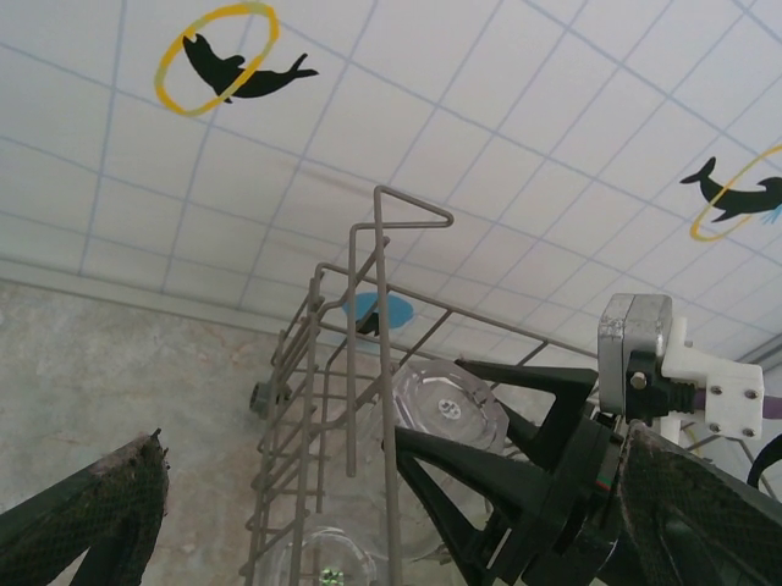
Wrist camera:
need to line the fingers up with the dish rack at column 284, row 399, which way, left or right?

I'd say left.

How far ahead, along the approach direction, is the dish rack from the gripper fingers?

26.6 cm from the fingertips.

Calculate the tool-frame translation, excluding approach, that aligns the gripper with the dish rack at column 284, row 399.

The gripper should go 9.7 cm to the left and 20.6 cm down.

